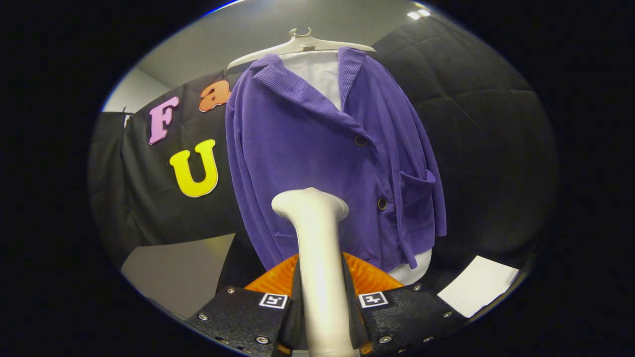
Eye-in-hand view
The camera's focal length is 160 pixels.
**Question:** Estimate the distance from the camera to the panel without snagging buttons at (361, 140). Answer in cm. Round it. Digits only.
**Answer:** 25

**Question:** Estimate the distance from the camera to the steamer at (317, 258). Answer in cm. Round it. Digits only.
**Answer:** 11

**Question:** Estimate the distance from the camera to the pocket at (415, 198). Answer in cm. Round it. Digits only.
**Answer:** 26

**Question:** Estimate the distance from the camera to the spot at pixel (396, 100). Answer in cm. Round it. Digits only.
**Answer:** 26

**Question:** Estimate the distance from the camera to the spot at pixel (260, 285). Answer in cm. Round it. Digits only.
**Answer:** 8

**Question:** Estimate the distance from the camera to the spot at pixel (330, 150). Answer in cm. Round it. Digits only.
**Answer:** 25

**Question:** is the spot at pixel (366, 270) closer than 20 centimetres to the camera
**Answer:** Yep.

**Question:** Estimate how far from the lens the spot at pixel (303, 265) is. Answer in cm. Round it. Digits only.
**Answer:** 11

